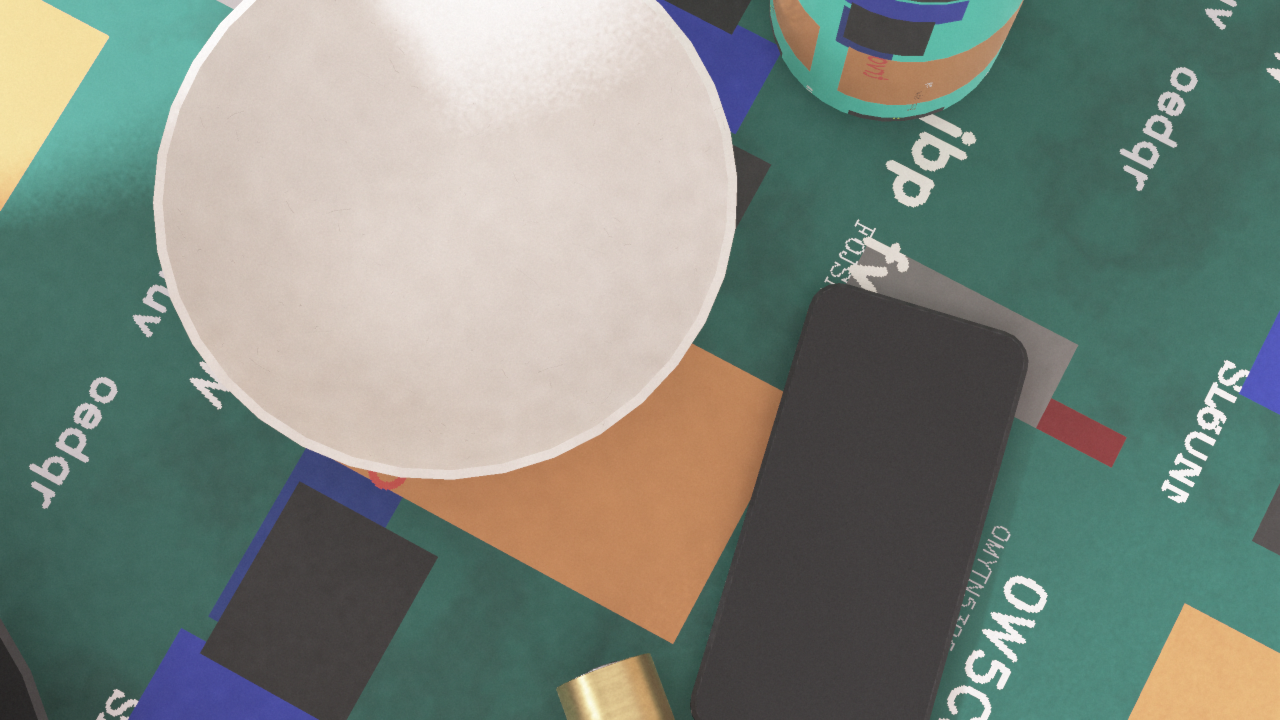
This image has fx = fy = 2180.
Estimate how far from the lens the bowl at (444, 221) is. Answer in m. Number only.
0.759
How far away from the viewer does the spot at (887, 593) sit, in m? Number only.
0.728
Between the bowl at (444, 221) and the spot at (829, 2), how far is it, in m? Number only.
0.161
